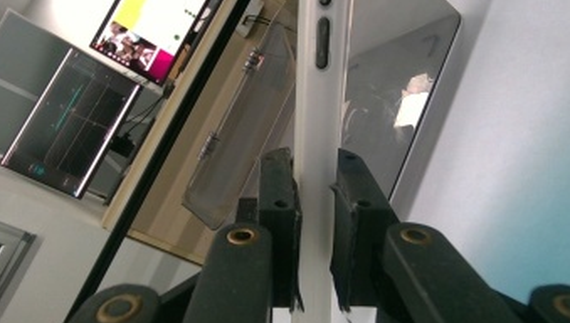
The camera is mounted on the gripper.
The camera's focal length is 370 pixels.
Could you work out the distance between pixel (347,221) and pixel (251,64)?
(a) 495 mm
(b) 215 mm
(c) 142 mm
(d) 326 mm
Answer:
(d)
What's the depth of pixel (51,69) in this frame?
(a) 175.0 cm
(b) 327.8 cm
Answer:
(a)
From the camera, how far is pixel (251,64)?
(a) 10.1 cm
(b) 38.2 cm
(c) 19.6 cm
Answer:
(b)
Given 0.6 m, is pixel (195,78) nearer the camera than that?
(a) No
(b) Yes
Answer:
(a)
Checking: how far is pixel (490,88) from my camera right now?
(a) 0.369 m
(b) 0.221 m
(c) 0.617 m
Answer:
(b)
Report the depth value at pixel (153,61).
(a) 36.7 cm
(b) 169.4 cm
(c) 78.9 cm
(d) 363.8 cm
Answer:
(b)
